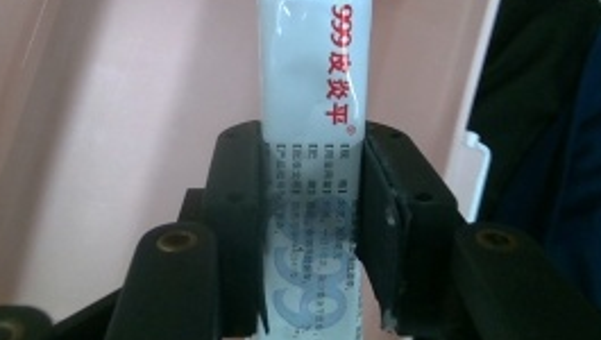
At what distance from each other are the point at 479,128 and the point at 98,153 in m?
0.26

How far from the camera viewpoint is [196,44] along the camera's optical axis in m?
0.25

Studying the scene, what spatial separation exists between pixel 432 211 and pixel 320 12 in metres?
0.04

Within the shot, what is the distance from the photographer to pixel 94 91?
23.2 centimetres

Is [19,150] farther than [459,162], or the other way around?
[19,150]

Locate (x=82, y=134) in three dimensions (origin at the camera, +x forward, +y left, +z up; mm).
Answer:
(232, 106, 17)

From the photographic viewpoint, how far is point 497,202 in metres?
0.37

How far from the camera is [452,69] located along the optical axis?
159mm

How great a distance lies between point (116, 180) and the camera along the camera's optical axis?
23.8 cm

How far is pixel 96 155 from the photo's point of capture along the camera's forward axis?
234mm

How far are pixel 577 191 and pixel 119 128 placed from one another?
30.2 cm

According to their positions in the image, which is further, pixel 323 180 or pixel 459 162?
pixel 459 162

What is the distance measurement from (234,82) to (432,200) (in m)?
0.19

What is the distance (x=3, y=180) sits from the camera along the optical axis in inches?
8.70

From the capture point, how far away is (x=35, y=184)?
0.23 meters

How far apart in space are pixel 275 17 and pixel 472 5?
9.3 cm

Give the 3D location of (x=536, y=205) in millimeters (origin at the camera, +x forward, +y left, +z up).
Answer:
(358, -163, -24)

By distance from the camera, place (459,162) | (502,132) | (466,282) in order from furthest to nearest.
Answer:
(502,132) → (459,162) → (466,282)

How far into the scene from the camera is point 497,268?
0.224 ft

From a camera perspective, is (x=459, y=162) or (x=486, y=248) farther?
(x=459, y=162)

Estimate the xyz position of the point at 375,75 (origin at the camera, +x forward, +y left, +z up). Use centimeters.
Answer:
(22.2, -3.3, 4.3)

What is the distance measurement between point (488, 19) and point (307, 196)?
0.09m

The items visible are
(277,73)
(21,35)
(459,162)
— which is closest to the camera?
(277,73)
